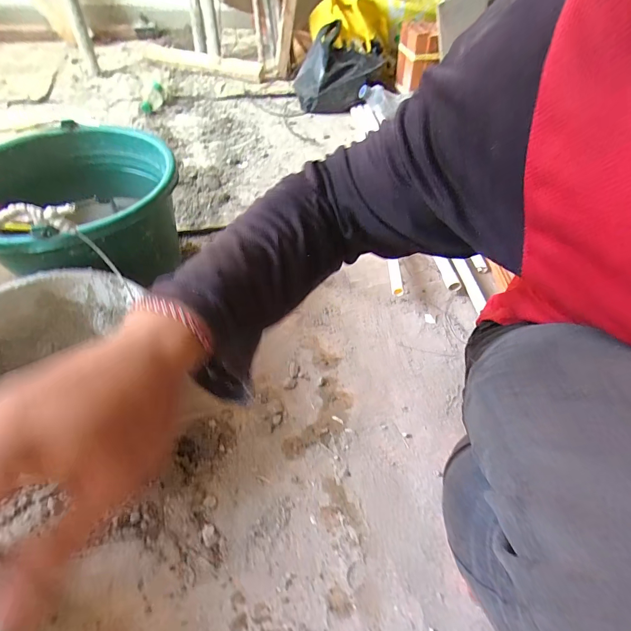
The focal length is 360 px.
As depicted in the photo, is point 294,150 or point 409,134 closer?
point 409,134

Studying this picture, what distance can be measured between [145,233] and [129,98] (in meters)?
0.955

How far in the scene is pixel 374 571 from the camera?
420mm

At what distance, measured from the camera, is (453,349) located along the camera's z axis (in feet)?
2.040

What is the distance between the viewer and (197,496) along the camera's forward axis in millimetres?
455

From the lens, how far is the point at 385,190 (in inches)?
9.74

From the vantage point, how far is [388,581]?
1.361ft

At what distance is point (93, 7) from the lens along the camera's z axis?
1494mm

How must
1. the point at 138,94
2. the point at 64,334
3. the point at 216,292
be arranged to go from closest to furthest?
the point at 216,292 < the point at 64,334 < the point at 138,94

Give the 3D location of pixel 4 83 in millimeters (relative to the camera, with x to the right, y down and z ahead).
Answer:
(-955, -713, 1112)

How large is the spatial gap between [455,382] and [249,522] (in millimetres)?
365

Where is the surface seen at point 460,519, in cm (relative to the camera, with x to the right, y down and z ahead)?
(8.5, 12.0, 21.2)

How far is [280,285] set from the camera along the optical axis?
26.9cm

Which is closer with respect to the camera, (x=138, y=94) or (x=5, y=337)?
(x=5, y=337)

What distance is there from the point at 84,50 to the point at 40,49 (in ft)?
1.258

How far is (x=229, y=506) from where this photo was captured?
45.0cm

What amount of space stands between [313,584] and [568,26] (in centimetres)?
50.2

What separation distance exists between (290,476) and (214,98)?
3.919ft

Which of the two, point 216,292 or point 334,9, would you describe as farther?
point 334,9

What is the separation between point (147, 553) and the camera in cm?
41.1

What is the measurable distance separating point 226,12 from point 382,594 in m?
1.669

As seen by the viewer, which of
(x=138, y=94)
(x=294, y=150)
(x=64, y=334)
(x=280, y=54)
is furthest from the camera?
(x=280, y=54)

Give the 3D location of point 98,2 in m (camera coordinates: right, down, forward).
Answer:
(-0.872, -1.255, 1.454)
